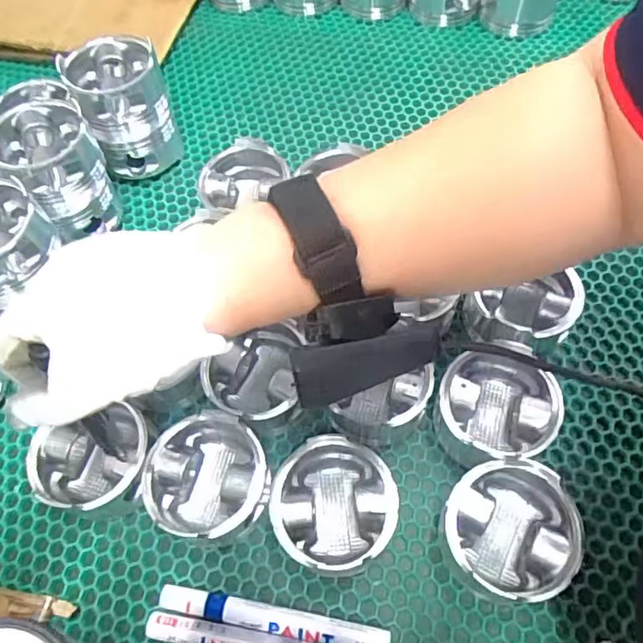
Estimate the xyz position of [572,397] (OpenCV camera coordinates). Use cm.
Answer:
(18.5, 5.6, 41.6)

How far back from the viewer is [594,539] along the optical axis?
0.371 meters

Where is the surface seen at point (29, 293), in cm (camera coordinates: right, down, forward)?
(-13.2, -1.3, 25.5)

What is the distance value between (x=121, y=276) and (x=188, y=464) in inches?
6.56

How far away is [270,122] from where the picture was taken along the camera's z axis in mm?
586

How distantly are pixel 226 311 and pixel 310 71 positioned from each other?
1.498 feet

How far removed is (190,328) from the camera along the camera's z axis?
0.254 meters

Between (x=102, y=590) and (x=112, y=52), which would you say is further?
(x=112, y=52)

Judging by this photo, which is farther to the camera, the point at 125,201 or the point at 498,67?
the point at 498,67

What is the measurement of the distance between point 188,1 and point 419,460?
0.595 m

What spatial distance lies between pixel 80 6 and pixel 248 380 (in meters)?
0.536

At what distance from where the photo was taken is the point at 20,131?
0.467 meters

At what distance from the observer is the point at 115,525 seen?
39.4cm

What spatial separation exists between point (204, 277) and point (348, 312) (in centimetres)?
6.7

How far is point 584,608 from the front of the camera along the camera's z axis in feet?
1.158

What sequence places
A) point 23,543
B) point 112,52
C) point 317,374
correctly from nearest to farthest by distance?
point 317,374 < point 23,543 < point 112,52

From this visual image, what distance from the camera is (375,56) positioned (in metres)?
0.623

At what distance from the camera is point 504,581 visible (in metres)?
0.351

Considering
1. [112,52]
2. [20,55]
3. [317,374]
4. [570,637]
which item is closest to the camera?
[317,374]

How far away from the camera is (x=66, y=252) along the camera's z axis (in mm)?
262

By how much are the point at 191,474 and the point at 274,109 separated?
0.394 m

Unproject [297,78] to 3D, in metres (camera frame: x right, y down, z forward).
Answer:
(-0.026, -0.264, 0.612)

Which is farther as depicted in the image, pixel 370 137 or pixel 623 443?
pixel 370 137
